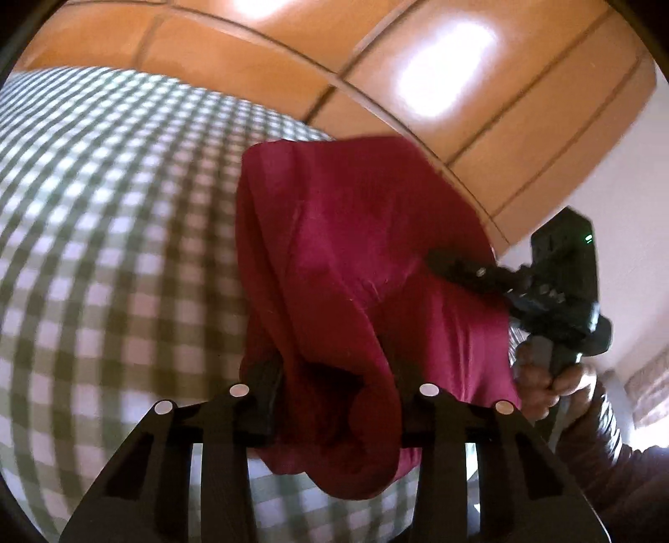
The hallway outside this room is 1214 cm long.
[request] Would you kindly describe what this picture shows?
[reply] Black gripper jaws are holding a dark red cloth over a green-and-white checked fabric surface, with glossy orange-brown panels behind and a hand holding another black device at the right.
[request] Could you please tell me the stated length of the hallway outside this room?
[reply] The hallway is stated to be 1214 cm long.
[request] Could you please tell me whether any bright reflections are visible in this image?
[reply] Yes, there are bright glare spots on the glossy orange-brown panels near the top.
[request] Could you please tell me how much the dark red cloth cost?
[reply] I'm sorry, but the price of the cloth can't be determined from the photo.
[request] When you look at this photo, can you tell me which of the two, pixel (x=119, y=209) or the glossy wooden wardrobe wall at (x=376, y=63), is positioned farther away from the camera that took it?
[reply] The glossy wooden wardrobe wall at (x=376, y=63), I'd say.
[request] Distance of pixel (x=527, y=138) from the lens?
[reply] 0.580 meters.
